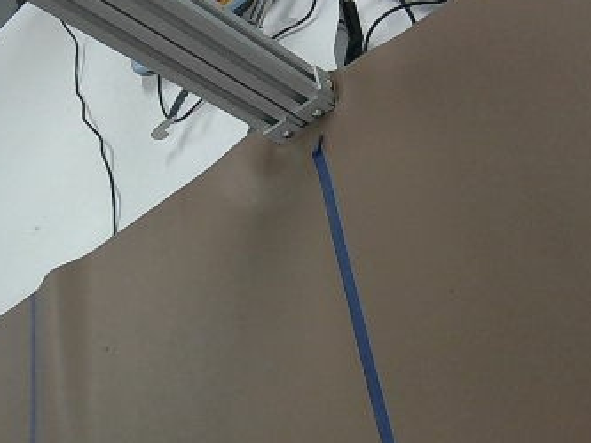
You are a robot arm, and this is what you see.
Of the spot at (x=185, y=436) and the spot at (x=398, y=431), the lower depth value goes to the spot at (x=398, y=431).
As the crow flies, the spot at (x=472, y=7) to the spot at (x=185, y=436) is 39.6 cm.
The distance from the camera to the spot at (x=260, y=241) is 66.5 cm.
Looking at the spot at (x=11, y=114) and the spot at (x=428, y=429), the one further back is the spot at (x=11, y=114).
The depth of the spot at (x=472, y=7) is 59.4 cm.
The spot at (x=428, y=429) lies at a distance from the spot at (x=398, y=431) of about 2.2 cm.
